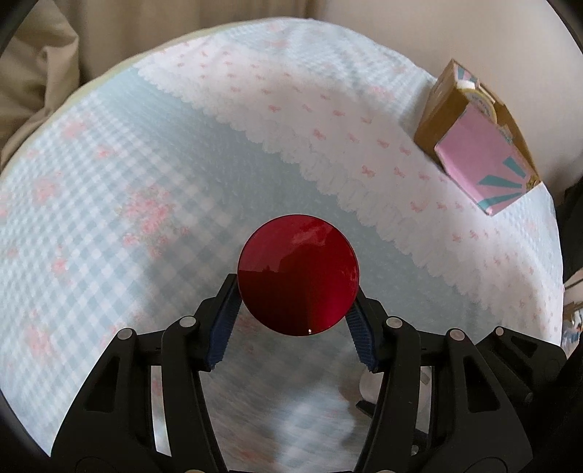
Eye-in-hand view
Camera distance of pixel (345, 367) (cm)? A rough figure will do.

12 cm

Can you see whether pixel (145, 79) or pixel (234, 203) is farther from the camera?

Pixel (145, 79)

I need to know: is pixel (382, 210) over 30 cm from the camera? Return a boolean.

False

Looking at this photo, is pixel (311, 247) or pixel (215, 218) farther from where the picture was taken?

Pixel (215, 218)

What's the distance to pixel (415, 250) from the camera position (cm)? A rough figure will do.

17 cm

